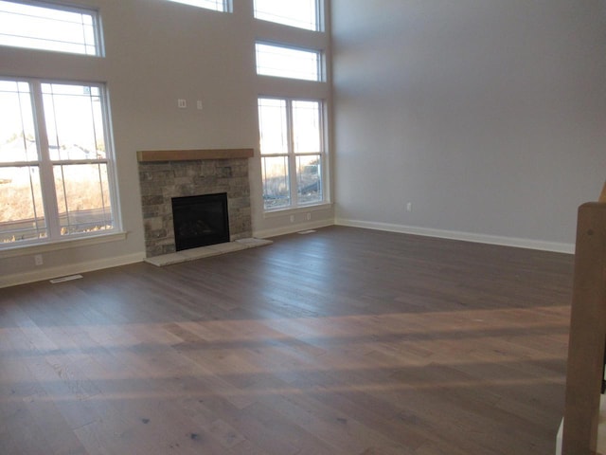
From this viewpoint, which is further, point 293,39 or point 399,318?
point 293,39

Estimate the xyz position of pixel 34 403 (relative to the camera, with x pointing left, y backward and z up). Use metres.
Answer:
(1.43, -2.36, -0.94)

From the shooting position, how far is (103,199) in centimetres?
533

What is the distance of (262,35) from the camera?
646 centimetres

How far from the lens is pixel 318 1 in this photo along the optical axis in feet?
23.6

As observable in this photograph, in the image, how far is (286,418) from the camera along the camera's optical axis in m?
2.14

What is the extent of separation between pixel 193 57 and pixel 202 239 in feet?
7.94

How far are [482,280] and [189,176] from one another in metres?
3.83

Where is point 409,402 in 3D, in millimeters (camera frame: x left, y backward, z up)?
(-541, -2242, -887)

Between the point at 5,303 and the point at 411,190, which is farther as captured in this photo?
the point at 411,190

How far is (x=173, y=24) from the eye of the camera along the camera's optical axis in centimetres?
555

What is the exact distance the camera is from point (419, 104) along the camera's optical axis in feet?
20.8

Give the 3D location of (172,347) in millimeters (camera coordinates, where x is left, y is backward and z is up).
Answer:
(885, -3000, -814)

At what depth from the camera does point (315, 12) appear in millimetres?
7238

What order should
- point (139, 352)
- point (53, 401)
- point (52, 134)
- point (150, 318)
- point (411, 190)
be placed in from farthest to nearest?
point (411, 190), point (52, 134), point (150, 318), point (139, 352), point (53, 401)

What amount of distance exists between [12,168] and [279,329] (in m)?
3.47

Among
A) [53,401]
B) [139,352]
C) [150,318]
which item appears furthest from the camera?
[150,318]

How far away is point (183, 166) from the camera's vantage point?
5.83 metres

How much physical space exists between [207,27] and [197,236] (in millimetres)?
2806

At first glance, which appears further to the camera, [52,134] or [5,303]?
[52,134]

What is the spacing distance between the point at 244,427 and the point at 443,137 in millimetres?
5143

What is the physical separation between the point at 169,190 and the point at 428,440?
15.2 feet

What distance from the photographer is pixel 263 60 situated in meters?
6.67
